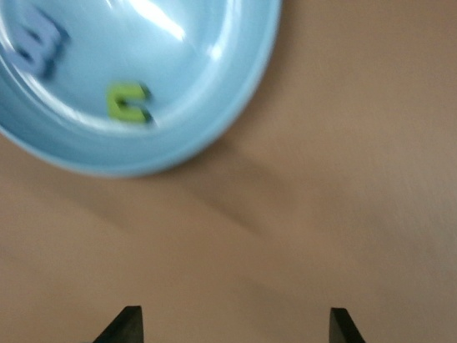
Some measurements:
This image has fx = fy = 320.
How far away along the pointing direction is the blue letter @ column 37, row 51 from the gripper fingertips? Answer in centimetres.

4.0

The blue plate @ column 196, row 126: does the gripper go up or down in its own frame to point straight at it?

up

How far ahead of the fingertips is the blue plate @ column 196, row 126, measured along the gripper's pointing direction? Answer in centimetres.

3.7

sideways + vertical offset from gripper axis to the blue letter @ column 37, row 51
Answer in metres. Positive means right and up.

-0.120, 0.150

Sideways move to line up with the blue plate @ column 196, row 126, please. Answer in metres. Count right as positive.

-0.025

